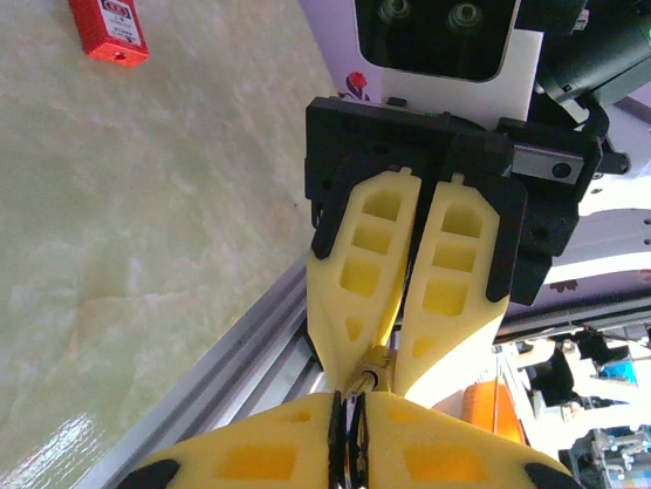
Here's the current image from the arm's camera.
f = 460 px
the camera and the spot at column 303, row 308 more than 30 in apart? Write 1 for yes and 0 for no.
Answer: 0
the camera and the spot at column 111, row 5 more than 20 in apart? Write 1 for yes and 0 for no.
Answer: 0
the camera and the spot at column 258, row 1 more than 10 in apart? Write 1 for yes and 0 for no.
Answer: 1
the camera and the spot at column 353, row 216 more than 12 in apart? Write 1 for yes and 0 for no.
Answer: 0
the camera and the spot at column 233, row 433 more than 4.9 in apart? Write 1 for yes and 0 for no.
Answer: 0
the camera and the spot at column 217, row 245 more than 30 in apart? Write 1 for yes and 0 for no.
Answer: 0
